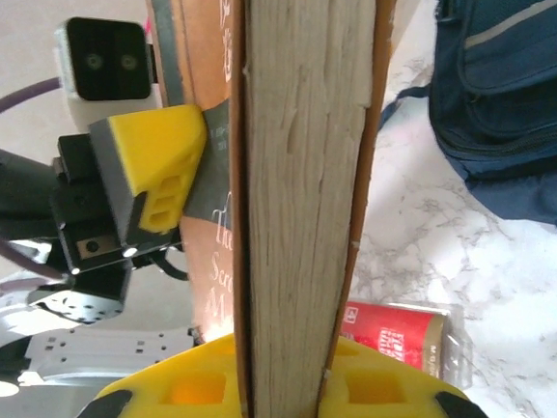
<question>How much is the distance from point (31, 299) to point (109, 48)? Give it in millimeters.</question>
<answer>223 mm</answer>
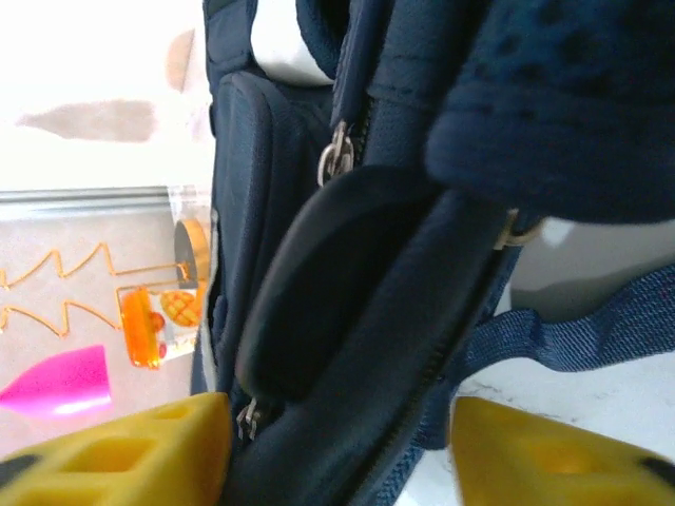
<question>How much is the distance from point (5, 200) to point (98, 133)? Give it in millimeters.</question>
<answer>230 mm</answer>
